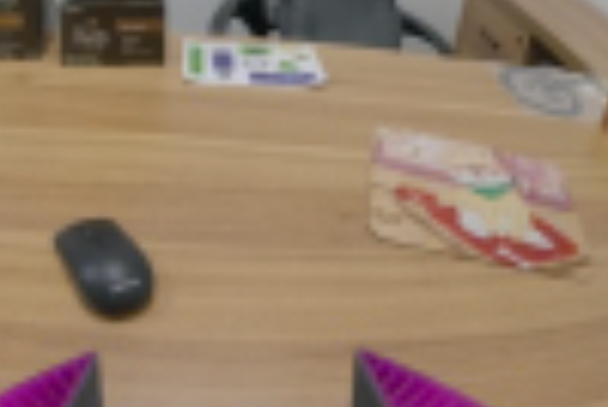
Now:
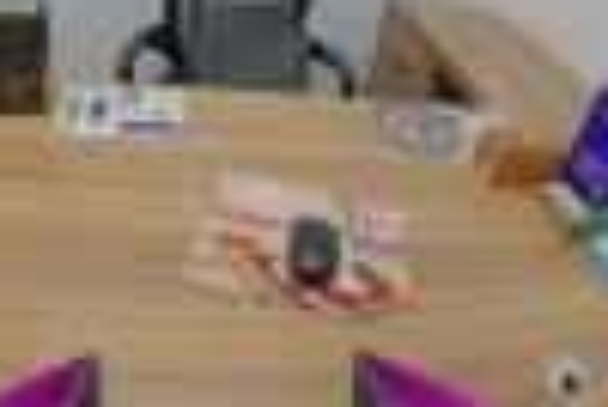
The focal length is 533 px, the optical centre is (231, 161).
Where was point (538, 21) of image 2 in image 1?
out of view
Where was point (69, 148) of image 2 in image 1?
[202, 99]
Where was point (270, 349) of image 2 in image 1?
[479, 308]
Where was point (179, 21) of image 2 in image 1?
out of view
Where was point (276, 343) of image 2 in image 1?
[483, 301]
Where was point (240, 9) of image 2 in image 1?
out of view
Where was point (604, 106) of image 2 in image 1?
out of view
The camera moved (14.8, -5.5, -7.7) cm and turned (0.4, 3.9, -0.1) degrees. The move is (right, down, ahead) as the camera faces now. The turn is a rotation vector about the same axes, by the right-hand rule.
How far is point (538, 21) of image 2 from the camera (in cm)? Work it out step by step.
In image 1: out of view, so can't triangulate
Depth by eye ≈ 150.5 cm
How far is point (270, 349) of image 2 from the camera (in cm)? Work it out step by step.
In image 1: (479, 308)
Lens distortion: too large to triangulate
Depth by eye ≈ 50.6 cm
